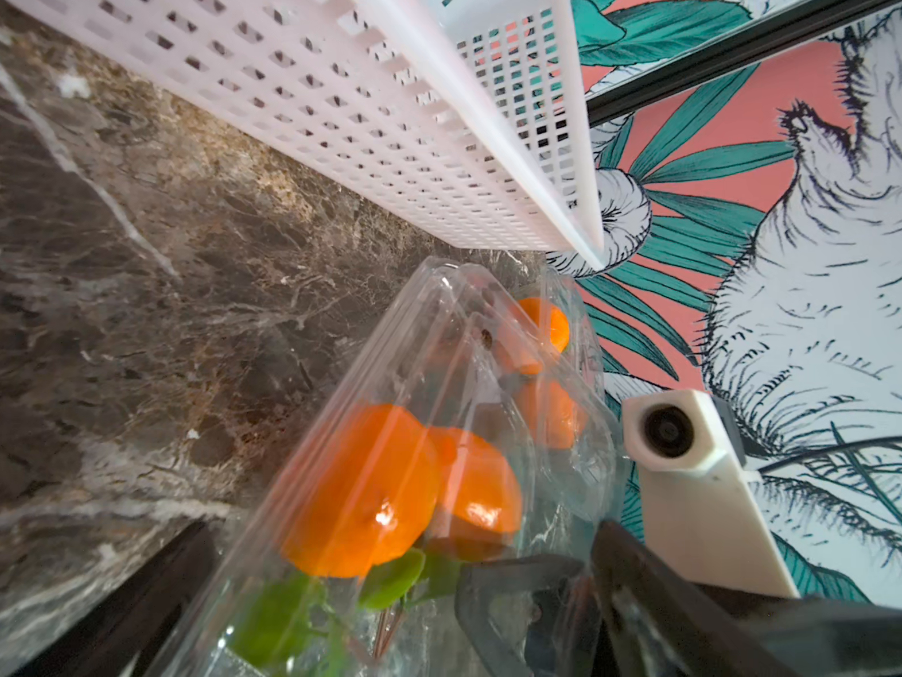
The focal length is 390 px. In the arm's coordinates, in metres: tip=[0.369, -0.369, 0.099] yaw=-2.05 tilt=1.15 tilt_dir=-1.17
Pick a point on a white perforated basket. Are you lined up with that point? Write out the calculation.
White perforated basket: pixel (411, 135)
Going straight down, the gripper lands at: (221, 515)
Error right in the picture ≈ 0.008 m
Error up in the picture ≈ 0.121 m
Picture right, in the arm's axes = (cos(yaw), sin(yaw)) = (cos(-2.05), sin(-2.05)) = (-0.461, -0.887)
Picture up, in the arm's axes = (-sin(yaw), cos(yaw)) = (0.887, -0.461)
Move = error right × picture right + error up × picture up = 0.008 × (-0.461, -0.887) + 0.121 × (0.887, -0.461) = (0.104, -0.063) m
Goal = tip + move = (0.369, -0.369) + (0.104, -0.063) = (0.473, -0.432) m
Length of the move = √(0.104² + (-0.063)²) = 0.122 m
Lined up (within 0.02 m)? 0.122 ≥ 0.02, so no
